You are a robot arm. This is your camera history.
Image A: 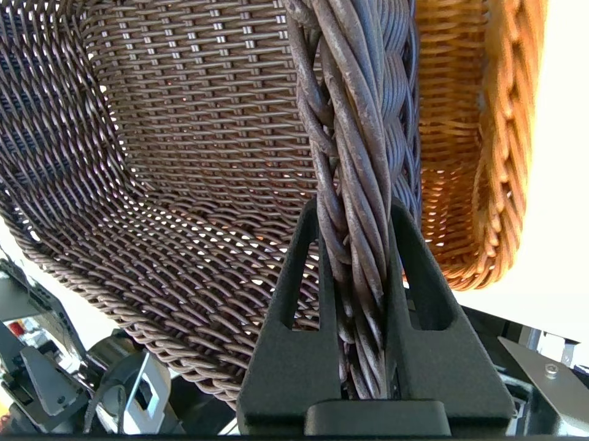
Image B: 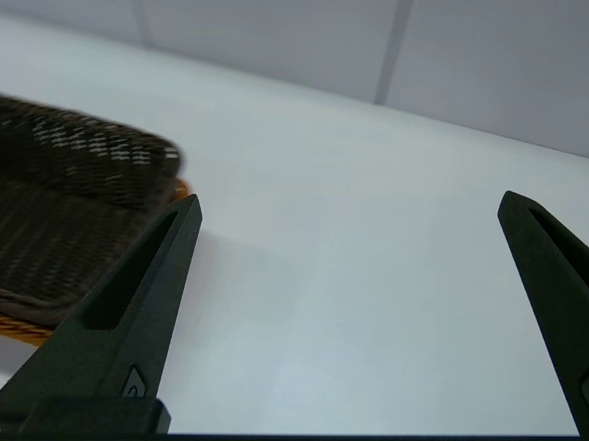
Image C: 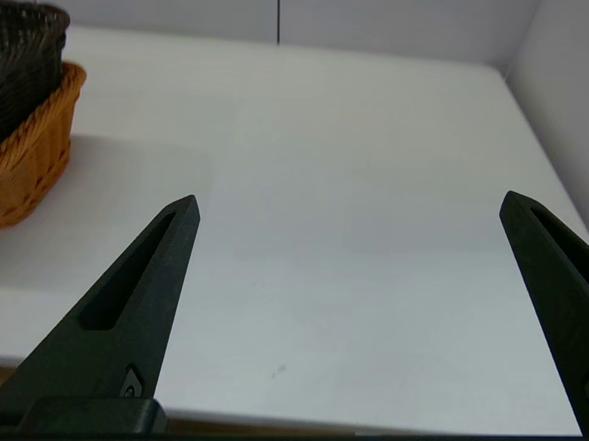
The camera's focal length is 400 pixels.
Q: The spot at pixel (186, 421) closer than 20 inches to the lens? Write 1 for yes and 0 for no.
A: 1
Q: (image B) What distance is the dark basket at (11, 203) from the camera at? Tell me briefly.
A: About 19.1 inches.
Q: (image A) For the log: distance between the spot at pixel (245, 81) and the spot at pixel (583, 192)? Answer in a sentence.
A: It's about 9.2 inches.
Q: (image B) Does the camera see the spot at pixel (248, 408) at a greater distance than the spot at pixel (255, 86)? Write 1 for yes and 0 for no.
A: 0
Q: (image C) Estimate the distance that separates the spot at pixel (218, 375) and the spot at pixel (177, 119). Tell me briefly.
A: Roughly 13.1 inches in a straight line.
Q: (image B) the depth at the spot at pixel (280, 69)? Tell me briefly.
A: Close to 24.2 inches.
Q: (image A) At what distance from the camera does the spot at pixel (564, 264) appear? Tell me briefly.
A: Depth: 10.4 inches.
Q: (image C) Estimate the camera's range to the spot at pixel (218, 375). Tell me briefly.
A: Looks like 10.6 inches.
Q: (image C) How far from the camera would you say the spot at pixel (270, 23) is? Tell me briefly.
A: Close to 25.1 inches.
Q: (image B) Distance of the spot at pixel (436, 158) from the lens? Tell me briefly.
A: 22.2 inches.
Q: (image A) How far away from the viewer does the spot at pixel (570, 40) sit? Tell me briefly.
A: Maybe 8.3 inches.
